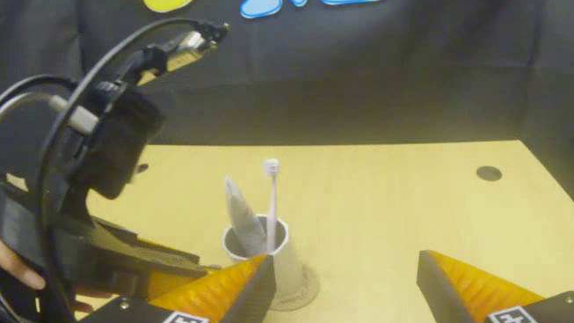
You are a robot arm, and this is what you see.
Camera-to-round coaster at column 306, row 293 range? Answer: 32.6 centimeters.
Estimate the distance from the camera to the spot at column 301, row 16. Answer: 52.7 centimeters.
Do you think the spot at column 404, row 74 or the spot at column 259, row 91 is closer to the camera? Answer: The spot at column 404, row 74.
please estimate depth for the spot at column 462, row 231 Answer: 34.9 centimeters.
distance camera the spot at column 223, row 197 Answer: 55.7 centimeters.
Is the spot at column 542, row 267 nearer than 10 centimeters to the camera or not? Answer: No.
What's the camera's distance to the spot at column 347, row 300? Answer: 30.6 centimeters.
Please give distance of the round coaster at column 306, row 293 from the spot at column 542, row 267. Answer: 32.2 centimeters.
